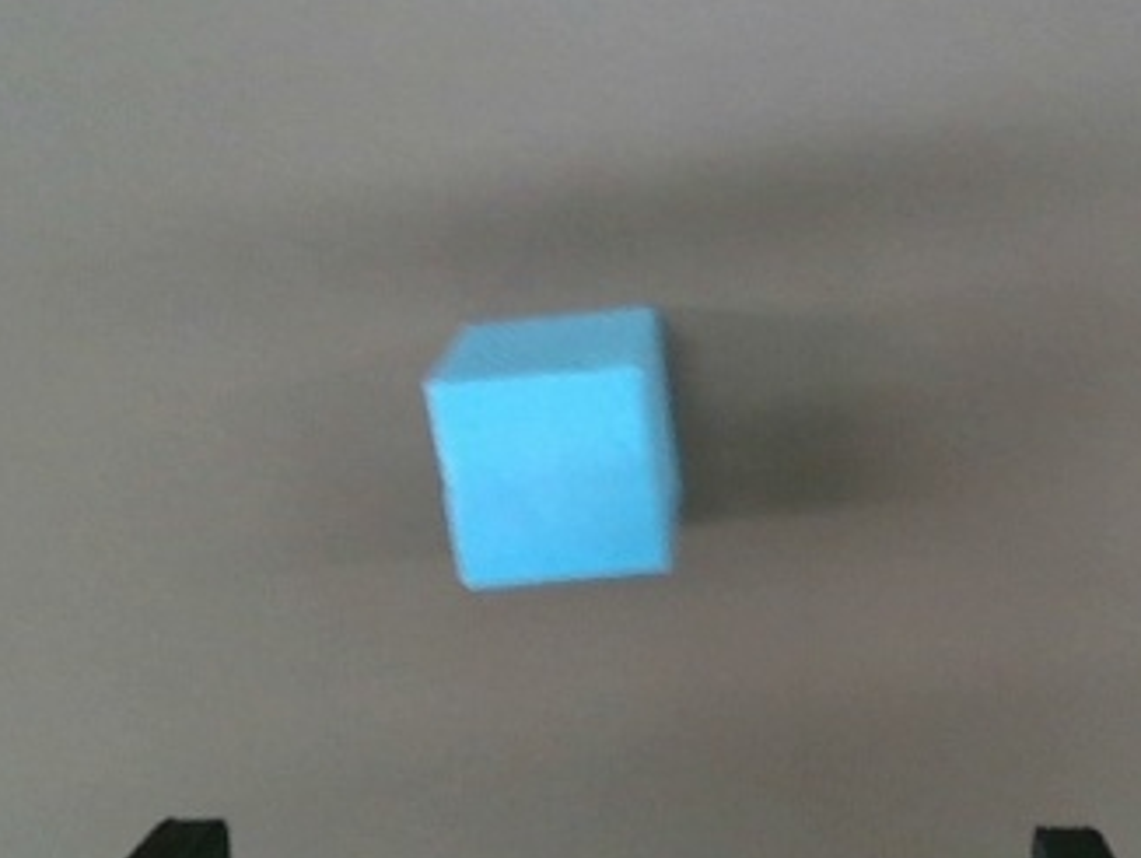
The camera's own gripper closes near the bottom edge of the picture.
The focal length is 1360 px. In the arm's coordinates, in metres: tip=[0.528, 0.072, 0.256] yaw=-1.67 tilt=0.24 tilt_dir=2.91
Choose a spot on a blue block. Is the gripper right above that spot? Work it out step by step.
Blue block: at (551, 411)
Going straight down, the gripper lands at: (711, 270)
Gap right in the image ≈ -0.039 m
Gap up in the image ≈ -0.018 m
Image right, in the arm's axes = (cos(yaw), sin(yaw)) = (cos(-1.67), sin(-1.67)) = (-0.099, -0.995)
Image up, in the arm's axes = (-sin(yaw), cos(yaw)) = (0.995, -0.099)
Move = gap right × image right + gap up × image up = -0.039 × (-0.099, -0.995) + (-0.018) × (0.995, -0.099) = (-0.014, 0.041) m
Goal = tip + move = (0.528, 0.072) + (-0.014, 0.041) = (0.514, 0.113) m
Length of the move = √((-0.014)² + 0.041²) = 0.043 m
Lined up (within 0.02 m)? 0.043 ≥ 0.02, so no
